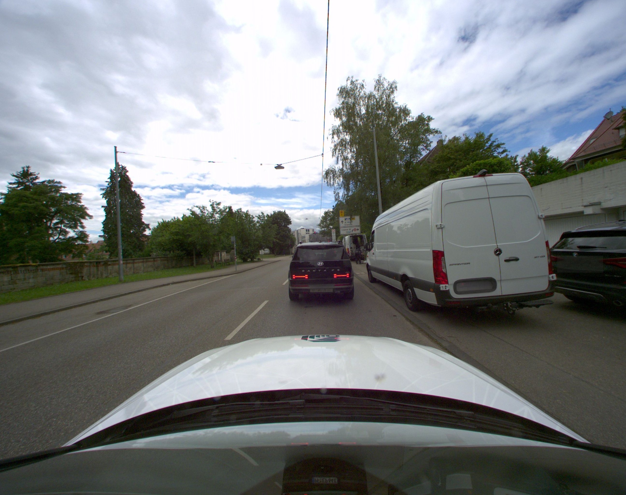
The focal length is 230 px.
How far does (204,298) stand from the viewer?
26.4 feet

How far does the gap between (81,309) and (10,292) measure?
25.6ft

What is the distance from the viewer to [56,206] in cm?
3654

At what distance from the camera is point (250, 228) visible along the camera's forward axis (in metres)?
32.7

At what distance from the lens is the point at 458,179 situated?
412 cm

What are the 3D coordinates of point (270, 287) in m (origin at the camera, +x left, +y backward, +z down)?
(1.85, -9.30, 1.62)

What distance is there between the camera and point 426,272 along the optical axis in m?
4.36

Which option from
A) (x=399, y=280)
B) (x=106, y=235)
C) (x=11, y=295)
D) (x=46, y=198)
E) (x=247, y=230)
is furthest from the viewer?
(x=106, y=235)

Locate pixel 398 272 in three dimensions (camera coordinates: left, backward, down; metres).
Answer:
(-2.04, -5.88, 0.67)

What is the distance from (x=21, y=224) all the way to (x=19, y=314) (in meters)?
41.3

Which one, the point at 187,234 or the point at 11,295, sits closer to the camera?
the point at 11,295

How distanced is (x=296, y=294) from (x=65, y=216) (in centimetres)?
5029

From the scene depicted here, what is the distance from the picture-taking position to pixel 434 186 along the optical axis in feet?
13.7

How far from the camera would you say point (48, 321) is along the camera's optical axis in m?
6.58

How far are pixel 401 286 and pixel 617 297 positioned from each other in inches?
135

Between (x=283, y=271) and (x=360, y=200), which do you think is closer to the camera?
(x=283, y=271)

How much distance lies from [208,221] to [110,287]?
407 inches

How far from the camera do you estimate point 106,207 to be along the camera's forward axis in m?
44.0

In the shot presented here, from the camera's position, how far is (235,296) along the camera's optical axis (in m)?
7.90

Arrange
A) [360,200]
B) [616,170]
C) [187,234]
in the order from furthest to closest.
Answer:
[187,234], [360,200], [616,170]

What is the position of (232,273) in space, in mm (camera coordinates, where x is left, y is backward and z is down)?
(6527, -18082, 2092)

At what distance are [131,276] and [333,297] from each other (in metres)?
17.5

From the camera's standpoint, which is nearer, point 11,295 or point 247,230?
point 11,295
